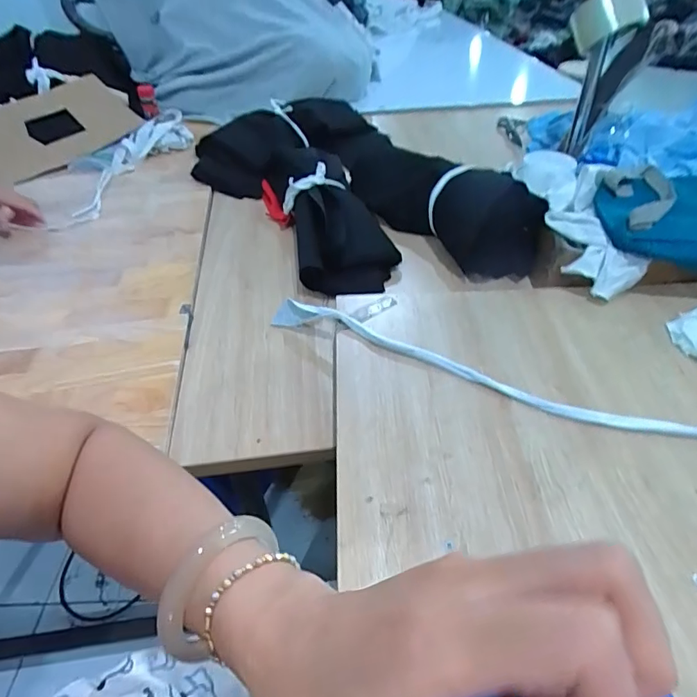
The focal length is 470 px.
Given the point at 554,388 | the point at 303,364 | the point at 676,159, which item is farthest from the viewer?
the point at 676,159

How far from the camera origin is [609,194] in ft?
2.305

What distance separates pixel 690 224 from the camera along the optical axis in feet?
2.036

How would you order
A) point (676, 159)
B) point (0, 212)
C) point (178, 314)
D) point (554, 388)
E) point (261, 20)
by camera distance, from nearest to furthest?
point (554, 388) → point (178, 314) → point (0, 212) → point (676, 159) → point (261, 20)

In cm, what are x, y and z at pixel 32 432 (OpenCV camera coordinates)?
(-18.2, 4.8, 27.1)

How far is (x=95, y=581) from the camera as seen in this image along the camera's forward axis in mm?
1148

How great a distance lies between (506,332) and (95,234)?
803mm

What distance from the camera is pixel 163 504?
261 mm

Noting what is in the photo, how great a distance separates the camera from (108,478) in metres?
0.275

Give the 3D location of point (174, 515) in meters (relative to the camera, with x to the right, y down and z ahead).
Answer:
(-0.094, 0.090, 0.253)

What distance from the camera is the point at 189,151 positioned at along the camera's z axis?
3.792 ft

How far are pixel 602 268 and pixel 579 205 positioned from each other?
0.462ft

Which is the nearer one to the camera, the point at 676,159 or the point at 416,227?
the point at 416,227

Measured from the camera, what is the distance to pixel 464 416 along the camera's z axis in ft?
1.691

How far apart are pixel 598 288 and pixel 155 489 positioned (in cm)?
60.6

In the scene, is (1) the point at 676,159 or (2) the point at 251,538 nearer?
(2) the point at 251,538

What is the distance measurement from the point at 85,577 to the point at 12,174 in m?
1.054

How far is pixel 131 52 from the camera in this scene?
6.013 feet

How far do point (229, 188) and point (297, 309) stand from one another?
0.492 meters

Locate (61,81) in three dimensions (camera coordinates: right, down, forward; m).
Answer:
(-0.761, -0.710, 1.244)

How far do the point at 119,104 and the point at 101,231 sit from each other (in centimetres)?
53.9

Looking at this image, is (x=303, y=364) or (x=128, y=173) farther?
(x=128, y=173)

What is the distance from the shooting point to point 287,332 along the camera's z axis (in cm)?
69.9
